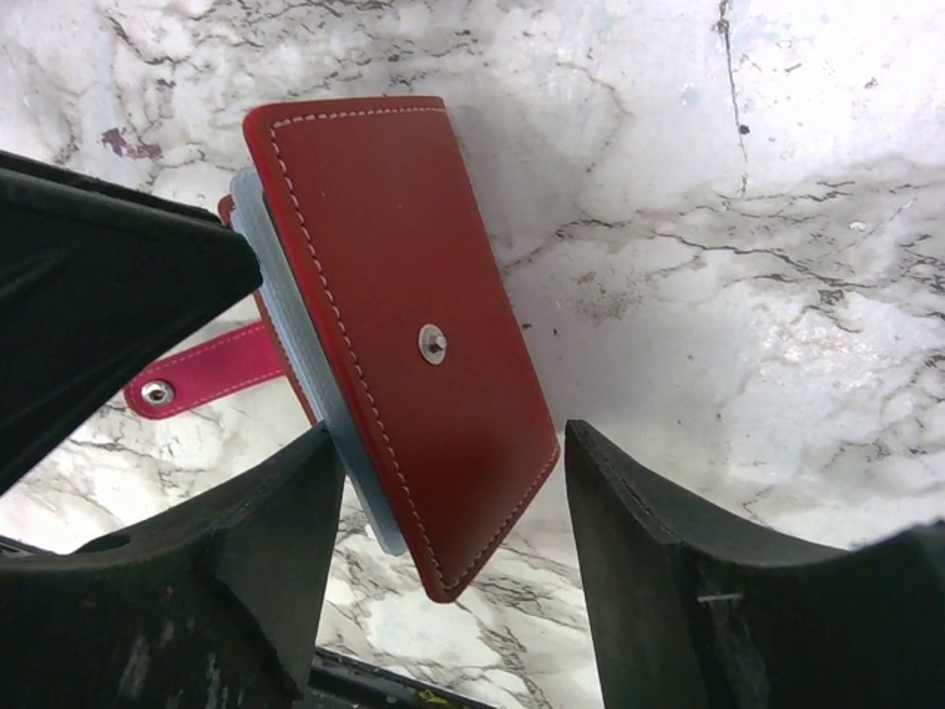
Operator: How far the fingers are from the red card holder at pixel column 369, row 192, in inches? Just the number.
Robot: 2.5
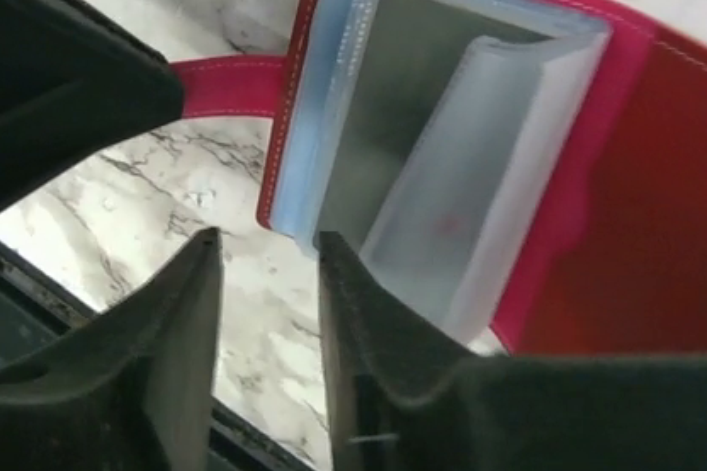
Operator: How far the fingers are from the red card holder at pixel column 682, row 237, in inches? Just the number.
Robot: 4.0
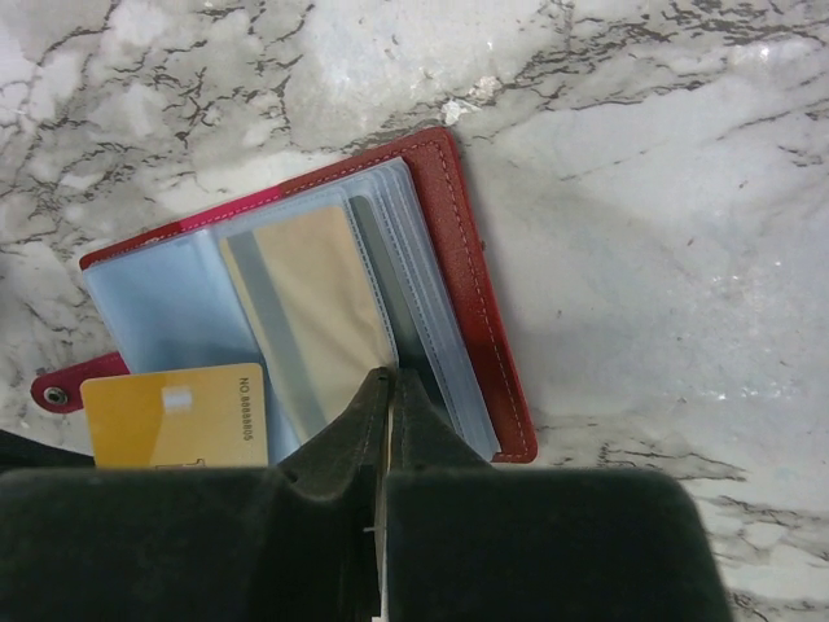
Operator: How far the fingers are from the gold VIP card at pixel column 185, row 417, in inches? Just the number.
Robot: 2.9
